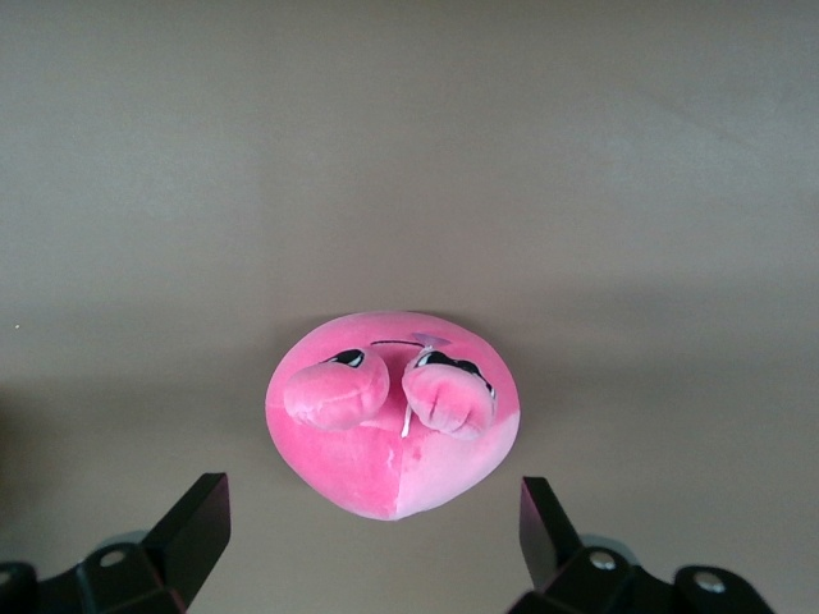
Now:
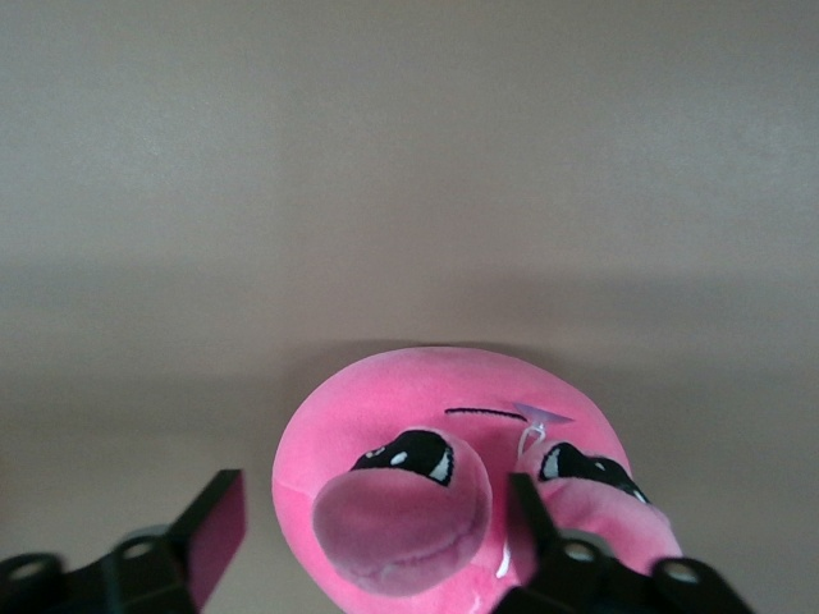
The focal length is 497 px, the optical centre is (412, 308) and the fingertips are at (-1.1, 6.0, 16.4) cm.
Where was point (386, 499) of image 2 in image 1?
[319, 372]
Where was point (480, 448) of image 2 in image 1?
[388, 361]
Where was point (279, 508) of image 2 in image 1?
[273, 426]
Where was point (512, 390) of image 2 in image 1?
[416, 329]
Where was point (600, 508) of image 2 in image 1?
[442, 376]
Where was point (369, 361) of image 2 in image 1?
[328, 322]
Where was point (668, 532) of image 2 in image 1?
[484, 393]
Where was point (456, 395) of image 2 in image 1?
[378, 334]
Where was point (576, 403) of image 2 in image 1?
[463, 341]
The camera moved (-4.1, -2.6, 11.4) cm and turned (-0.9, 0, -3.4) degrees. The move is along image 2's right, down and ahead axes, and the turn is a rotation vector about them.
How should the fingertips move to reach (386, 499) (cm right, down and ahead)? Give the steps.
Same point in image 1: (319, 372)
Lens distortion: small
With the camera's turn undone = (319, 372) rotated by (0.9, 0, 3.4) degrees = (316, 358)
Parallax in y = 358 − 499 = -141 px
Pixels from centre = 358 − 308 = 50 px
Depth = (focal length × move down − pixels from centre × move ahead) ÷ parallax = (497 × (-2.6) − 50 × 11.4) ÷ (-141) = (-1292.2 − 570) ÷ (-141) = -1862.2 ÷ (-141) = 13.2 cm
Right of the camera = (x − centre x) × depth ÷ focal length = (386 − 412) × 13.2 ÷ 497 = -0.7 cm
Down from the camera = (y − centre y) × depth ÷ focal length = (499 − 308) × 13.2 ÷ 497 = 5.1 cm
Offset = (right, down, depth) − fingertips = (-0.7, 5.1, 13.2) − (-1.1, 6.0, 16.4) = (0.4, -0.9, -3.2) cm
If I closed now, would that point be between the fingertips? maybe
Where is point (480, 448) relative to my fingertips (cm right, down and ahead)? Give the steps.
Same point in image 1: (388, 361)
Lens distortion: small
With the camera's turn undone = (388, 361) rotated by (0.9, 0, 3.4) degrees = (385, 352)
Parallax in y = 352 − 448 = -96 px
Pixels from centre = 352 − 308 = 44 px
Depth = (focal length × move down − pixels from centre × move ahead) ÷ parallax = (497 × (-2.6) − 44 × 11.4) ÷ (-96) = (-1292.2 − 501.6) ÷ (-96) = -1793.8 ÷ (-96) = 18.7 cm
Right of the camera = (x − centre x) × depth ÷ focal length = (480 − 412) × 18.7 ÷ 497 = 2.6 cm
Down from the camera = (y − centre y) × depth ÷ focal length = (448 − 308) × 18.7 ÷ 497 = 5.3 cm
Offset = (right, down, depth) − fingertips = (2.6, 5.3, 18.7) − (-1.1, 6.0, 16.4) = (3.7, -0.7, 2.3) cm
If I closed now, would that point be between the fingertips? no
